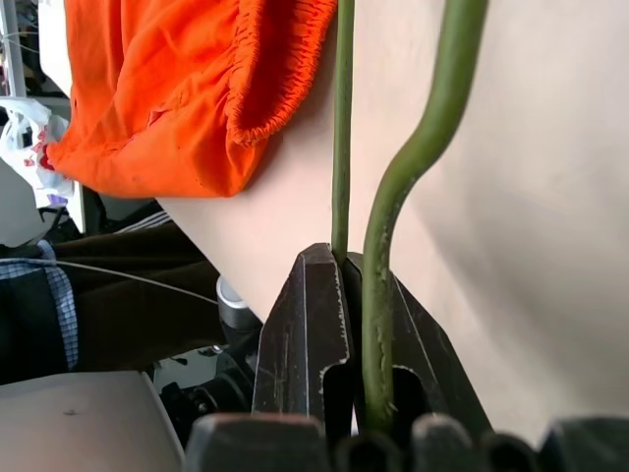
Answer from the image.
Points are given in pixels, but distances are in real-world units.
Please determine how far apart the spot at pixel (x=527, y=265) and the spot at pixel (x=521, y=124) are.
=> 0.041 m
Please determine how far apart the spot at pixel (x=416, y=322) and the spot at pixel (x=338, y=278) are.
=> 0.016 m
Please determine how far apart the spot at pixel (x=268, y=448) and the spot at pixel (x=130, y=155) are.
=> 0.259 m
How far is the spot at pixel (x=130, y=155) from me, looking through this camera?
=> 0.264 m
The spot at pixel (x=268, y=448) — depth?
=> 0.046 m
